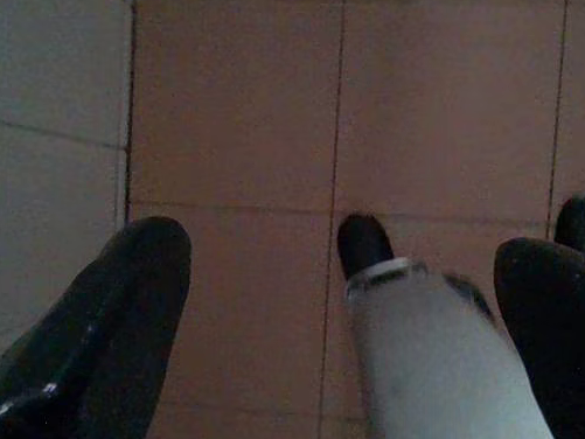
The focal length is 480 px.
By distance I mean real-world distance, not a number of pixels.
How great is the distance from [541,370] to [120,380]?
0.227 feet

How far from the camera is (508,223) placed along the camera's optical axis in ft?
2.05

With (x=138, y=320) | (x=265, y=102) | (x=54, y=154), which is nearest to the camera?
(x=138, y=320)

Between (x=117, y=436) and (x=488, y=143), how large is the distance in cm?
63.7

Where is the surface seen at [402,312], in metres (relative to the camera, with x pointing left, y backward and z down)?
(-0.053, -0.227, 0.044)

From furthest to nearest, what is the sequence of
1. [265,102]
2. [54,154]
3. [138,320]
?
[265,102], [54,154], [138,320]

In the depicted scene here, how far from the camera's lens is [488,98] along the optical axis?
0.62 metres

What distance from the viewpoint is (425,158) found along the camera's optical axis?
2.083 ft

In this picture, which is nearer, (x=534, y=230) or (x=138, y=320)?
(x=138, y=320)

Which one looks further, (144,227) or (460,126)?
(460,126)

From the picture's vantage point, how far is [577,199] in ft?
2.00

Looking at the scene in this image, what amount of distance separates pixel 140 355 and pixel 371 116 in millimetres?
603

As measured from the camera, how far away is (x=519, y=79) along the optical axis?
61.3cm

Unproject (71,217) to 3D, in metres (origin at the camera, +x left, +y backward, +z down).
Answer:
(0.254, -0.562, -0.002)

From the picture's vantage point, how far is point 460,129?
24.66 inches

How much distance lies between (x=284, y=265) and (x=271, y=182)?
11.7 centimetres

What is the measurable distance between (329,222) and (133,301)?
1.941ft

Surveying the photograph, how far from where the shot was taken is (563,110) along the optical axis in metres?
0.61

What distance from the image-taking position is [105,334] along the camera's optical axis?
0.211 ft

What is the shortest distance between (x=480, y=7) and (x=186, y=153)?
0.44m

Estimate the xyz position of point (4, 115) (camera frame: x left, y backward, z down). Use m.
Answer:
(0.262, -0.446, -0.095)

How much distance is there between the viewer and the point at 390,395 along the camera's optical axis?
17.5 cm
